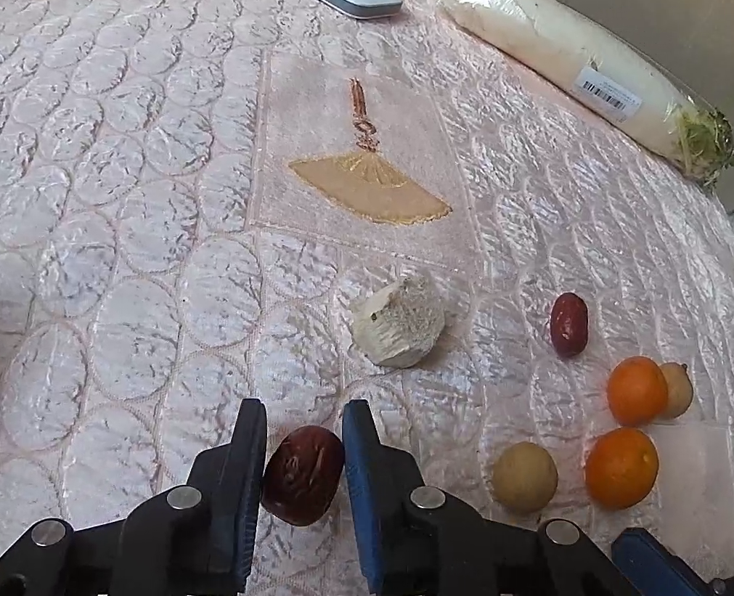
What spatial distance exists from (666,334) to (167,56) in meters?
0.33

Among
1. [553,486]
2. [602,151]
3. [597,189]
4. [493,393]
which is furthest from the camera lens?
[602,151]

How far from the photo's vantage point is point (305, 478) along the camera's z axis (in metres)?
0.10

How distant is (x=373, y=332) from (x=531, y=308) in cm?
8.8

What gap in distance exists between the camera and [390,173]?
20.9 cm

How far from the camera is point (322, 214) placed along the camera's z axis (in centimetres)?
18.3

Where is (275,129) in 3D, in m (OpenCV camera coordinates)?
(-0.042, -0.080, 0.199)

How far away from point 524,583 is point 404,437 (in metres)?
0.08

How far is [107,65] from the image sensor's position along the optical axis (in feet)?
0.61

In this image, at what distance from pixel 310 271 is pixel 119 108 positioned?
0.408 ft

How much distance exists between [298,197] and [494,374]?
0.11 metres

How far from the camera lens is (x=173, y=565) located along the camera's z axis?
59 millimetres

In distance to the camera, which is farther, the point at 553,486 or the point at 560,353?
the point at 560,353

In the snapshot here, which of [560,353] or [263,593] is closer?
[263,593]

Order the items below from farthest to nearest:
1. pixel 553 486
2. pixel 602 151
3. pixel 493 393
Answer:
pixel 602 151, pixel 493 393, pixel 553 486

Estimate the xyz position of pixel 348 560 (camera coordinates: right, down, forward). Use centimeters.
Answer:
(-0.3, 8.1, 12.3)

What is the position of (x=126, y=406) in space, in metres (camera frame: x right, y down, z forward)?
(-0.074, 0.034, 0.122)

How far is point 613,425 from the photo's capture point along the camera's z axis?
185mm

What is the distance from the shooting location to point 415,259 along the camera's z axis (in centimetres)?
18.8

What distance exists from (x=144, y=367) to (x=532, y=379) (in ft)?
0.50

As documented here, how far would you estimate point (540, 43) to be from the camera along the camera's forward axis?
29.7cm

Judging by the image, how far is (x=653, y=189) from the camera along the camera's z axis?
0.32 metres
